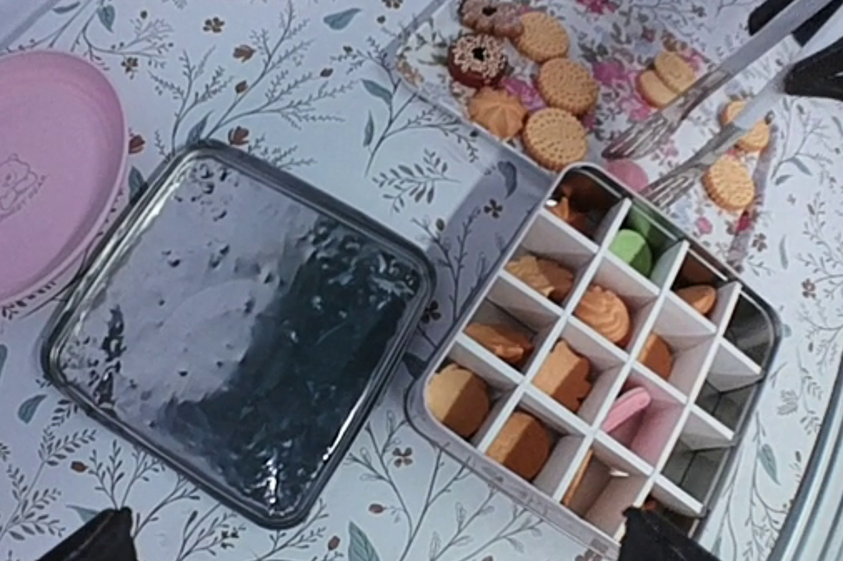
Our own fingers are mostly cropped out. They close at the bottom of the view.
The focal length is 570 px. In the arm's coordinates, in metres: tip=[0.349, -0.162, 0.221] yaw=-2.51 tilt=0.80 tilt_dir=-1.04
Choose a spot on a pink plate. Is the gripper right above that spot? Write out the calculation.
Pink plate: at (9, 170)
Spot straight below the gripper: (340, 491)
Gap right in the picture: about -0.238 m
Gap up in the picture: about 0.195 m
Picture right, in the arm's axes = (cos(yaw), sin(yaw)) = (cos(-2.51), sin(-2.51)) = (-0.807, -0.590)
Picture up, in the arm's axes = (-sin(yaw), cos(yaw)) = (0.590, -0.807)
Move = gap right * picture right + gap up * picture up = -0.238 * (-0.807, -0.590) + 0.195 * (0.590, -0.807) = (0.307, -0.017) m
Goal = tip + move = (0.349, -0.162) + (0.307, -0.017) = (0.656, -0.179) m
Length of the move = sqrt(0.307^2 + (-0.017)^2) = 0.307 m
Lined up (within 0.02 m)? 0.307 >= 0.02, so no
